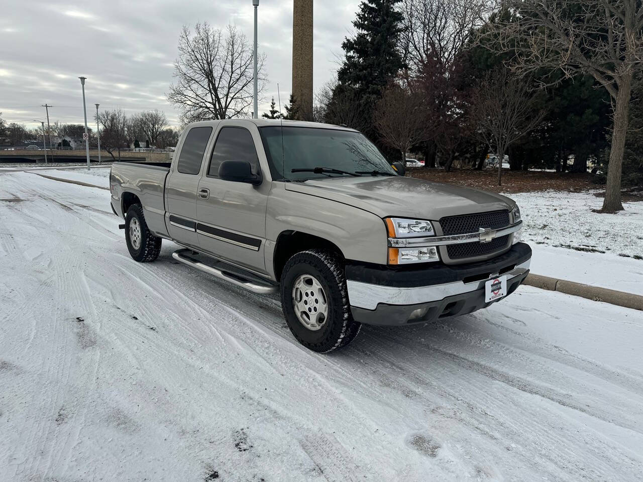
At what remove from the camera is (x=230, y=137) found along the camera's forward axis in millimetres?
4727

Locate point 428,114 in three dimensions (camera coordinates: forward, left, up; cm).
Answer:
(2525, -613, 722)

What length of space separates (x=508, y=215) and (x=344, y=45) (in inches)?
1218

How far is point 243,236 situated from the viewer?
14.0ft

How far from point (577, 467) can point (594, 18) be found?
59.4 ft

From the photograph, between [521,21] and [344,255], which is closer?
[344,255]

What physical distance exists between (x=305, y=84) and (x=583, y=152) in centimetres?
2712

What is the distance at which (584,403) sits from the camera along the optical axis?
304cm

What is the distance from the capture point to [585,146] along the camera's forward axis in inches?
934

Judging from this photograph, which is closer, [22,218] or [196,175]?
[196,175]

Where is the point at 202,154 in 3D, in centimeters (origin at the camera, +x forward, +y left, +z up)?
(504, 136, 98)

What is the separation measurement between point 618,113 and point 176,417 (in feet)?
43.5

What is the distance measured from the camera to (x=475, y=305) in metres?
3.41

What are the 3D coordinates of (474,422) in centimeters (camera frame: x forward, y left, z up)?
(278, -97, -114)

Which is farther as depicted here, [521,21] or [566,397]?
[521,21]

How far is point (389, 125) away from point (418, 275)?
70.2ft

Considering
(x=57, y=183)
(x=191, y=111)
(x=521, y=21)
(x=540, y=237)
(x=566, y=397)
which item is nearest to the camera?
(x=566, y=397)

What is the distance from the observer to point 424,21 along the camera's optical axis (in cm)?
3503

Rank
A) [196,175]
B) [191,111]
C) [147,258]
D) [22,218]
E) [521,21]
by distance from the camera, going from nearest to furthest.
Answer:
[196,175], [147,258], [22,218], [521,21], [191,111]

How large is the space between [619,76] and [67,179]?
22045 millimetres

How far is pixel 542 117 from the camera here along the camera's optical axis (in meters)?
22.4

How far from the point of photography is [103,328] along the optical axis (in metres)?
4.01

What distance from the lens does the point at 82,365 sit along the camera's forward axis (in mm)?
3316
